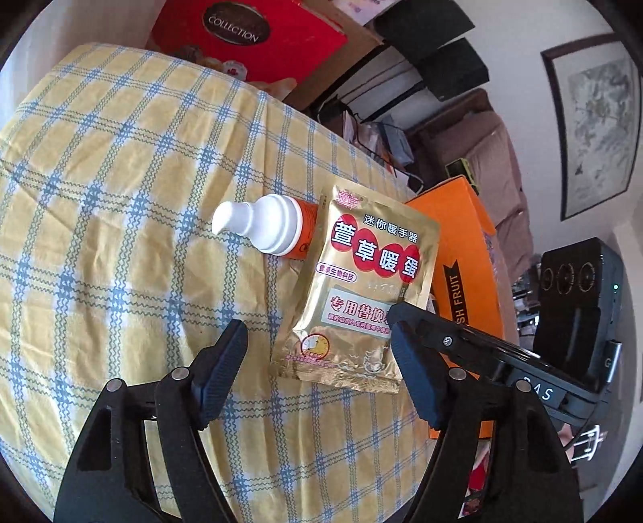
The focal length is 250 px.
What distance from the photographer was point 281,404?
0.119 meters

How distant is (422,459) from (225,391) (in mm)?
242

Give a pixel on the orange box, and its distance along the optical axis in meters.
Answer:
[461,250], 0.226 meters

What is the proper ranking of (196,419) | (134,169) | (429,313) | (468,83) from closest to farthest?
1. (196,419)
2. (134,169)
3. (429,313)
4. (468,83)

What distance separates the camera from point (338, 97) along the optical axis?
78.4cm

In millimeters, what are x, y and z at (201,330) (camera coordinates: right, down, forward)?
(-56, 33, 105)

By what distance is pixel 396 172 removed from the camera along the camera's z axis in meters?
0.714

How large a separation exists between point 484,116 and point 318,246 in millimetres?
1038

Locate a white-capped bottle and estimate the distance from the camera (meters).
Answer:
(265,225), 0.121 meters

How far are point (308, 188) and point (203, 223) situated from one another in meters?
0.093

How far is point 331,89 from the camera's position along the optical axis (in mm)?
636

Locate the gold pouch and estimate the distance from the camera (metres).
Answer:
(357, 281), 0.130 metres

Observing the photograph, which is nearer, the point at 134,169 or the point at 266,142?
the point at 134,169

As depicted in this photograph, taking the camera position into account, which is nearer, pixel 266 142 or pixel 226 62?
pixel 266 142

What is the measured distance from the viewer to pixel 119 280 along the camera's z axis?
84 mm

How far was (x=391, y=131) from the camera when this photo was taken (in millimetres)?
846

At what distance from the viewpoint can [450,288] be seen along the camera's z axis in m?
0.231

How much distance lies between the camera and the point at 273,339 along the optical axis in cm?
13.0

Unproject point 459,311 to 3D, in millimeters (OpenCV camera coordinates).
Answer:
(141, 52, 216)

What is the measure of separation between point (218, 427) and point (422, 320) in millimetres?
121
